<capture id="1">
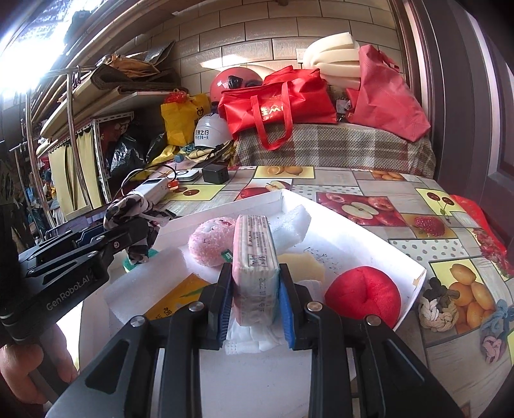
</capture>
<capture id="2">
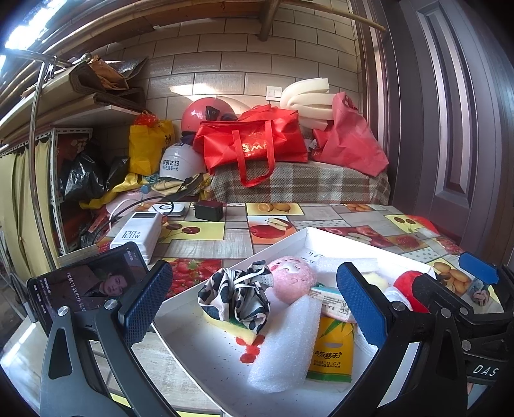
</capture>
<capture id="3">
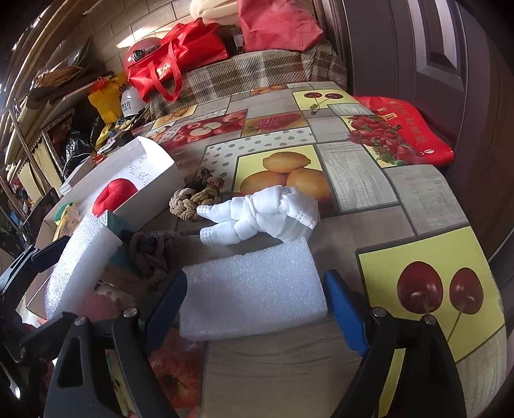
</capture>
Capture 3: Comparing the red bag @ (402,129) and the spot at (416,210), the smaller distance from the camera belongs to the spot at (416,210).
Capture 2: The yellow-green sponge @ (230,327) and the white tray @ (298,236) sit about 8.3 inches from each other.
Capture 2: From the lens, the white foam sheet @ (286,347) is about 4.5 inches away.
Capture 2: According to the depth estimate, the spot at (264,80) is 35.0 inches from the camera.
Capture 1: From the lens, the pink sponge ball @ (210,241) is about 8.1 inches away.
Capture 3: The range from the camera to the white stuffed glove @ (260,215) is 4.9 inches.
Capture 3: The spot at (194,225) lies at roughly 7.3 inches from the camera.
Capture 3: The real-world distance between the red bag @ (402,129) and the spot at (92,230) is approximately 24.8 inches.
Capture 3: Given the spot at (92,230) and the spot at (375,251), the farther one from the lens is the spot at (375,251).
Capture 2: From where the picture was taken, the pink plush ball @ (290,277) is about 8.1 inches away.
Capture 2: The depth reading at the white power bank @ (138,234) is 11.3 inches.
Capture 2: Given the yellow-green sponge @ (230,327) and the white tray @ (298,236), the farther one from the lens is the white tray.
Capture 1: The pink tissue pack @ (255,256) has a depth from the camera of 4.3 inches.
